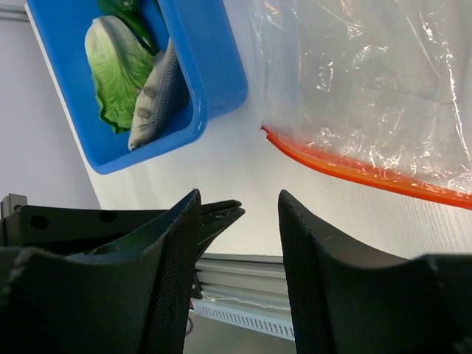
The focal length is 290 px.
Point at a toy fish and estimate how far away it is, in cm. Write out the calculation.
Position in the image: (163, 96)
Opposite edges: (141, 90), (181, 108)
Apparent size = sqrt((181 - 141)**2 + (108 - 90)**2) = 44 px
True size ~ 6.4 cm
Distance from the camera = focal length * true size / apparent size = 290 * 6.4 / 44 = 42.2 cm
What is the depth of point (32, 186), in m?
0.754
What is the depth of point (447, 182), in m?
0.290
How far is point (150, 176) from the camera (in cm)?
62.2
